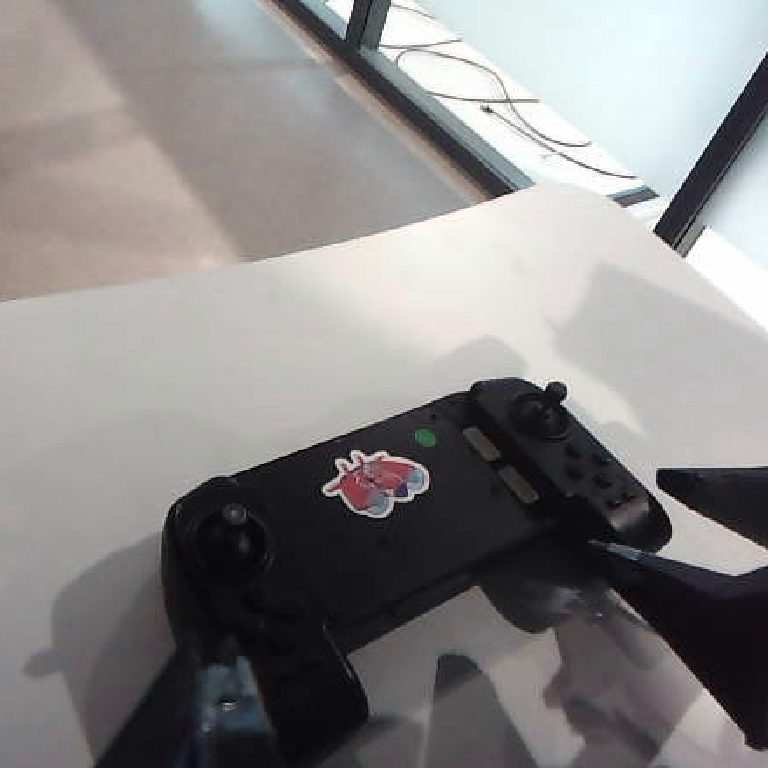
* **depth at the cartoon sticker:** 35.3 centimetres.
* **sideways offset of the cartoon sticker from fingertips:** Right: 4.8 centimetres.
